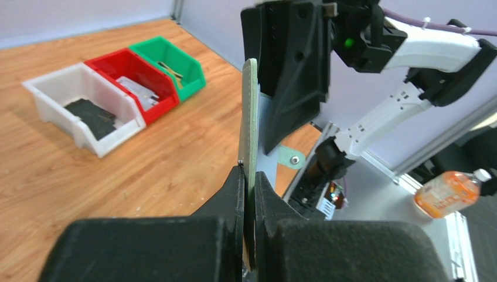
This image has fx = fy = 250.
Any idea how wide the white bin at (70,84) is? Reply in plain English.
I'd estimate 129 millimeters.
